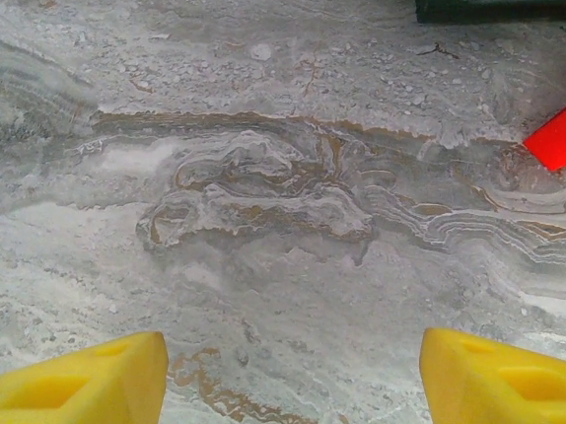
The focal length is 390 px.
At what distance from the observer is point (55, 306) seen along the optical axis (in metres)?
0.17

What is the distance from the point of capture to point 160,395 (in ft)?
0.30

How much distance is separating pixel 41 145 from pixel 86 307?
0.270ft

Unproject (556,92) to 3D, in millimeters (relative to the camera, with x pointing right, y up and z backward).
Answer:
(136, 60, -189)

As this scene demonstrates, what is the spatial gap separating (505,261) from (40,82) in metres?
0.24

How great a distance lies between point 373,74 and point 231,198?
9.5 centimetres

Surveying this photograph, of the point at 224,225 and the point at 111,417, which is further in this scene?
the point at 224,225

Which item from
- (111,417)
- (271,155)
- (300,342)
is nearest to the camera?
(111,417)

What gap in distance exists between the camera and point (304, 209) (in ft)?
0.58

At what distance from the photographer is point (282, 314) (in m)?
0.17

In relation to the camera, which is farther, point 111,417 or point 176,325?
point 176,325

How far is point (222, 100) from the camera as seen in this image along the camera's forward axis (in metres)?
0.19

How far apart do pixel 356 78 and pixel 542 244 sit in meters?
0.12

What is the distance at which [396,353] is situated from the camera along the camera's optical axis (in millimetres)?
161

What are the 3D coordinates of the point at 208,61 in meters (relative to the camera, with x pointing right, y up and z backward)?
(-0.038, 0.077, -0.196)

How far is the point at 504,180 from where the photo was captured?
178mm

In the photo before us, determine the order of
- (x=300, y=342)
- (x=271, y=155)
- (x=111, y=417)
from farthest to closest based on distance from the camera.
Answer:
(x=271, y=155) → (x=300, y=342) → (x=111, y=417)

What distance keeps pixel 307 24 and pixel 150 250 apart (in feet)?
0.46

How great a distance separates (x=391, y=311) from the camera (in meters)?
0.17

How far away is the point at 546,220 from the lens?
0.17 meters

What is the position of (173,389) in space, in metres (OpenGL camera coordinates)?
(-0.045, -0.073, -0.159)

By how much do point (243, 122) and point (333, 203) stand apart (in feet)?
0.19

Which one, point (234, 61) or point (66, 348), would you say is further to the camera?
point (234, 61)
